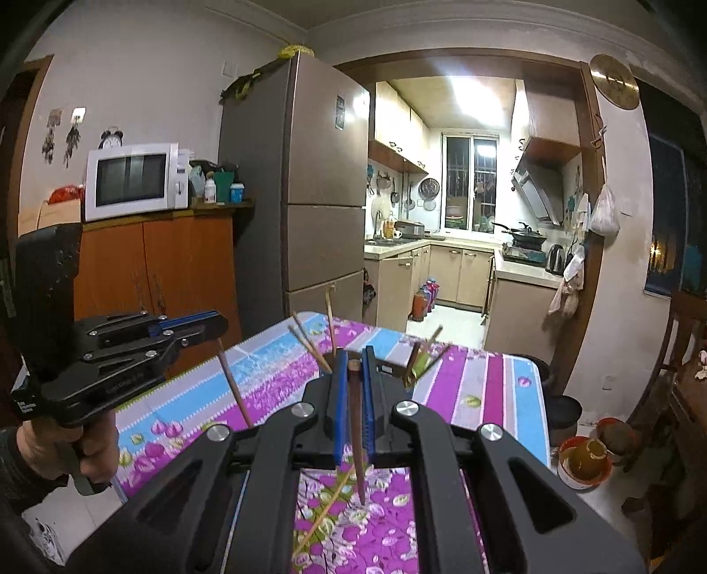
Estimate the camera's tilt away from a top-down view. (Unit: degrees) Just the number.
72
